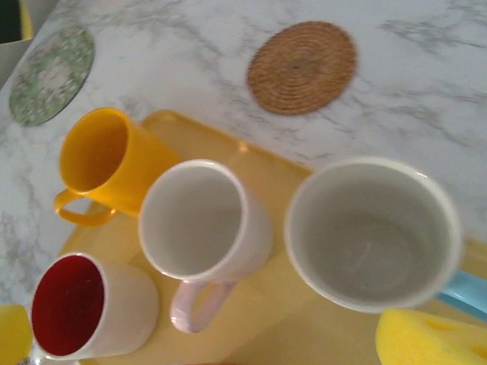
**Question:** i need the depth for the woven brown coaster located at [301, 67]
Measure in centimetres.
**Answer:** 34.8 centimetres

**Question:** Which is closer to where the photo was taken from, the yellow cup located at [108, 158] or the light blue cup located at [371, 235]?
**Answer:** The light blue cup

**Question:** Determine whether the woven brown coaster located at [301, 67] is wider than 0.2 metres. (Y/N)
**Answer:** N

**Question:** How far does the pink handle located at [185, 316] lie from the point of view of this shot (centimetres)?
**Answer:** 22.7 centimetres

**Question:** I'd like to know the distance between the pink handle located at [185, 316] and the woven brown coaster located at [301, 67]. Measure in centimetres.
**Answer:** 26.1 centimetres

